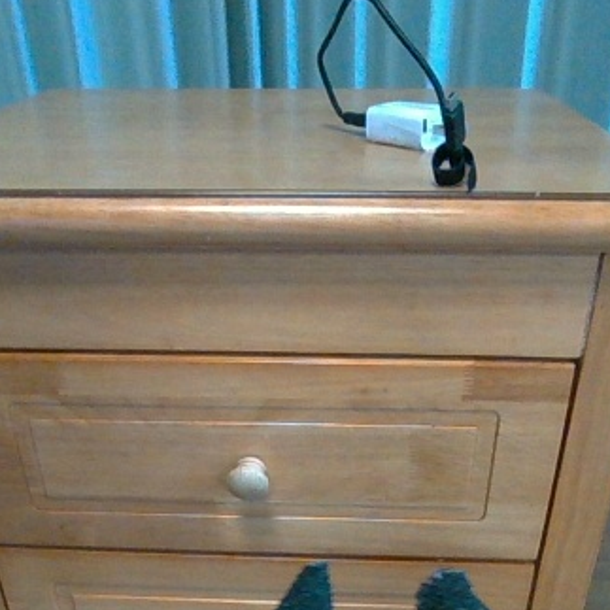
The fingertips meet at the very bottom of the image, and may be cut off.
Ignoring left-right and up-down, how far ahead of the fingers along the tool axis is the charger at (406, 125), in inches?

16.6 inches

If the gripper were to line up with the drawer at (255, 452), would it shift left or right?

left

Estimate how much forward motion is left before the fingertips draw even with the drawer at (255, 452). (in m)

0.314 meters

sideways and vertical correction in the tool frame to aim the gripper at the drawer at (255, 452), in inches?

left 1.4 inches; down 7.0 inches

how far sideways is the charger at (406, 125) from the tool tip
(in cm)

right 5.7 centimeters

